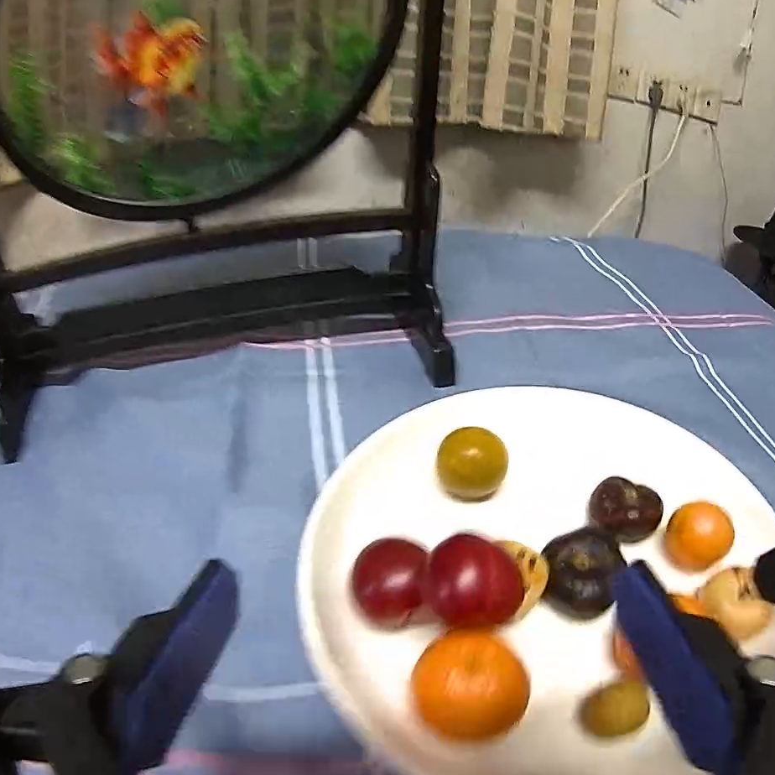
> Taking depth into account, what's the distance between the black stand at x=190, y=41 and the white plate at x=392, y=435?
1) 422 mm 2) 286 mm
2
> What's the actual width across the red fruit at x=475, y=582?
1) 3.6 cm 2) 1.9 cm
1
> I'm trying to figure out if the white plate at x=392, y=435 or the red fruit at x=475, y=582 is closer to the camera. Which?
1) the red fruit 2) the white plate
1
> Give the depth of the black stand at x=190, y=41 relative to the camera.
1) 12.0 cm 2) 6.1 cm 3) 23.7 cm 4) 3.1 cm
3
